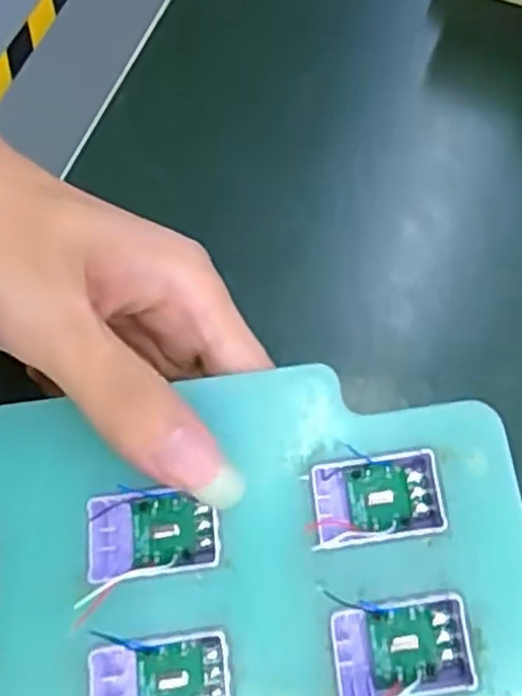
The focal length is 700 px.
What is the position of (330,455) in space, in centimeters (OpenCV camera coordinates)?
(1.8, 2.5, 18.4)

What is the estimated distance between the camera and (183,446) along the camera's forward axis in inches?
6.90

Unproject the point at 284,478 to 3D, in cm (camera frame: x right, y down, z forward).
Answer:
(0.6, 3.0, 18.3)

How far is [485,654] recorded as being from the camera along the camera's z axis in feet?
0.566

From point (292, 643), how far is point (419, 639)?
0.031 m

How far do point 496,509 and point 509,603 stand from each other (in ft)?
0.067

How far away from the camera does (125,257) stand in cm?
18.5

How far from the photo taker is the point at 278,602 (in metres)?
0.178

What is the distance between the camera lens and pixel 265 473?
0.183m

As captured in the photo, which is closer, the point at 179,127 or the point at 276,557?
the point at 276,557

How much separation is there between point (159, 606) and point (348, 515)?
49mm

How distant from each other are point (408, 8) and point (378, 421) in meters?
0.197

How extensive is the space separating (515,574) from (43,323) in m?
0.128

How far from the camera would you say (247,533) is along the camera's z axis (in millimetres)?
181

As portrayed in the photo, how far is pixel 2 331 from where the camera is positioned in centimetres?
17.8

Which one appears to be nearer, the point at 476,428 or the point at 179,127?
the point at 476,428

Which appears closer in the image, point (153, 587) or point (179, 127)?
point (153, 587)

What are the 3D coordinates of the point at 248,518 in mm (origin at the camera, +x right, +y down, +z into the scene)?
(-2, 39, 181)

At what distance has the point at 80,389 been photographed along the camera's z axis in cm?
17.8

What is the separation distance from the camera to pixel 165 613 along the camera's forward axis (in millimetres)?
179
